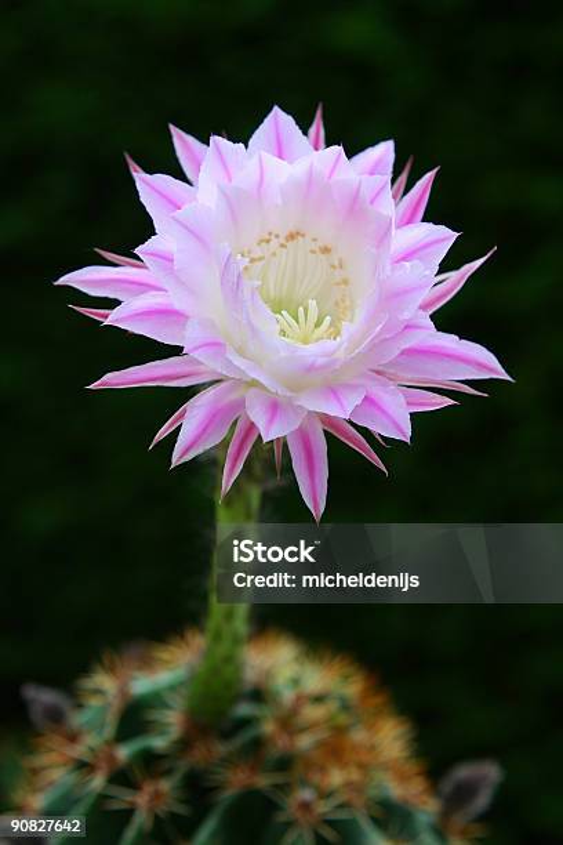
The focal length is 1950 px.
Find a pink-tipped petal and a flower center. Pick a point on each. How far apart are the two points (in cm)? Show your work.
Pink-tipped petal: pixel (159, 374), depth ≈ 48.8 cm
Flower center: pixel (301, 285), depth ≈ 53.1 cm
Offset in the image plane ≈ 4.4 cm
Depth offset = 53.1 - 48.8 = 4.3 cm
Total distance = √(offset in the image plane² + depth offset²) = √(4.4² + 4.3²) = 6.2 cm
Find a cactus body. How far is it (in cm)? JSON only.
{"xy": [240, 761], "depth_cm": 65.1}
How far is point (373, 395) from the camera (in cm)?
48.7
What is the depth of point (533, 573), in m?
0.630
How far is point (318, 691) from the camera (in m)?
0.701
